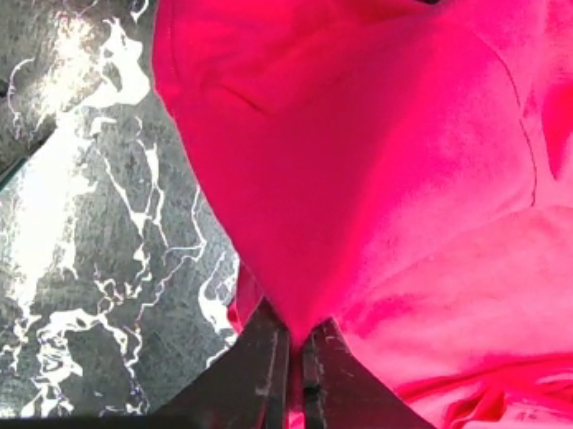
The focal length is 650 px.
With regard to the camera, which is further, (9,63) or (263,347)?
(9,63)

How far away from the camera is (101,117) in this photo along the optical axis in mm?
315

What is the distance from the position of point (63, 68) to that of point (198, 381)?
0.249 metres

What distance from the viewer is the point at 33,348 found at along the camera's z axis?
1.170 feet

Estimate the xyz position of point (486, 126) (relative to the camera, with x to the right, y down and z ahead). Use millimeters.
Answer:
(83, -36, 265)

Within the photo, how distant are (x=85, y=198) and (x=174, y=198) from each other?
0.146 ft

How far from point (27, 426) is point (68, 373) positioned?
0.357m

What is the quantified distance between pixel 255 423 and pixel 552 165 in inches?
10.41

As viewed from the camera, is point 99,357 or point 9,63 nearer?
point 9,63

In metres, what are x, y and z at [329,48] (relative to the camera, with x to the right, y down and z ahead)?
(0.019, -0.072, 0.281)

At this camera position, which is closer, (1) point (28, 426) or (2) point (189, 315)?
(1) point (28, 426)

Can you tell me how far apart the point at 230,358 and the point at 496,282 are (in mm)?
278

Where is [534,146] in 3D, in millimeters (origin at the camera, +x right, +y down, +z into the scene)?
(114, -31, 292)

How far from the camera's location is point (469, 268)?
1.124 feet

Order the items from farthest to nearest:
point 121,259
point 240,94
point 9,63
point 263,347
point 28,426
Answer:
point 121,259 > point 9,63 > point 240,94 > point 263,347 > point 28,426

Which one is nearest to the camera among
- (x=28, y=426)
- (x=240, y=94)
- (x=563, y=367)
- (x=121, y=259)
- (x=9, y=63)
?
(x=28, y=426)

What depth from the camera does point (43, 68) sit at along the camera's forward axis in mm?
304

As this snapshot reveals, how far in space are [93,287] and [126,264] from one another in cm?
2.3

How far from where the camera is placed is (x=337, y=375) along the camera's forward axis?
0.095 metres

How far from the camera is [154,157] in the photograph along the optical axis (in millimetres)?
325

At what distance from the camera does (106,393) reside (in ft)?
1.220

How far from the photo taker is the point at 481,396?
1.209ft

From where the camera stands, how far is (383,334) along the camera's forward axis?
35.0 centimetres
